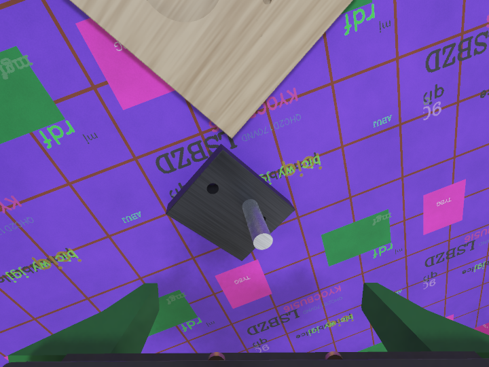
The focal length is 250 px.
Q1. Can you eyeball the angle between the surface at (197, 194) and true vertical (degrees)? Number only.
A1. 90

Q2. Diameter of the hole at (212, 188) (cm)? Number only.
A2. 0.9

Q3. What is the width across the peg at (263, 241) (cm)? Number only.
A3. 1.3

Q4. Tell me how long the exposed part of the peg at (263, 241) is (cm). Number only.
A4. 4.7

